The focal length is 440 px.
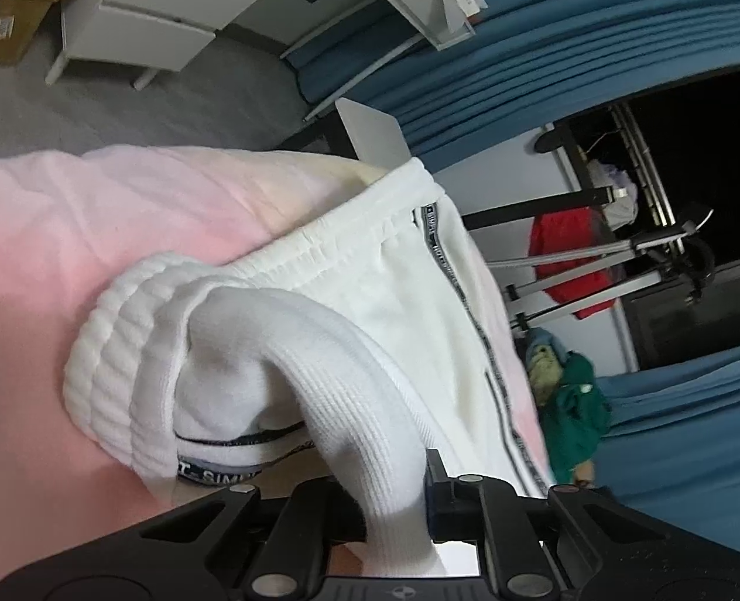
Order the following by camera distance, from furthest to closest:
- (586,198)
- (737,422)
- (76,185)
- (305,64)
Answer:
(305,64), (737,422), (586,198), (76,185)

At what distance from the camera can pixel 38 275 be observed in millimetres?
136

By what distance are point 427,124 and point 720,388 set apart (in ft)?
5.620

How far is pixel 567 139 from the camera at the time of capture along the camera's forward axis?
1.662 m

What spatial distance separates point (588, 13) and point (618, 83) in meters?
0.361

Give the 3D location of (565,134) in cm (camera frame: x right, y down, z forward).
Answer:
(82.5, -74.5, 166.0)

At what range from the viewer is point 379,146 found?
1206 mm

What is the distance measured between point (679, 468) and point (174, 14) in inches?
98.75

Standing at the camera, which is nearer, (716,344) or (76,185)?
(76,185)

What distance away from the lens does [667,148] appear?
5.272ft

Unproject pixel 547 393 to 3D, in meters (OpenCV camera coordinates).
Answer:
(0.654, 0.335, 1.485)

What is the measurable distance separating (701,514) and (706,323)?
3.136ft

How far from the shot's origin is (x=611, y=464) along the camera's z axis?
1.690 meters

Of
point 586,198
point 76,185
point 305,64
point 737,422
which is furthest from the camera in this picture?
point 305,64

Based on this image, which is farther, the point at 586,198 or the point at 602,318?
the point at 602,318

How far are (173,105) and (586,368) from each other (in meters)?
1.762

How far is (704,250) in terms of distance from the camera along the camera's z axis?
95.8 centimetres

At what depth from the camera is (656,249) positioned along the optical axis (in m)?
1.113

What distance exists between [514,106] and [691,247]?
958 mm

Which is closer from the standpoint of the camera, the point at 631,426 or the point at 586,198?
the point at 586,198

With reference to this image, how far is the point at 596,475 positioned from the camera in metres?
1.739

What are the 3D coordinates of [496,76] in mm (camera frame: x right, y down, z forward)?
(511, -977, 1635)

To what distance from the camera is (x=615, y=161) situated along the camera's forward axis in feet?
6.612
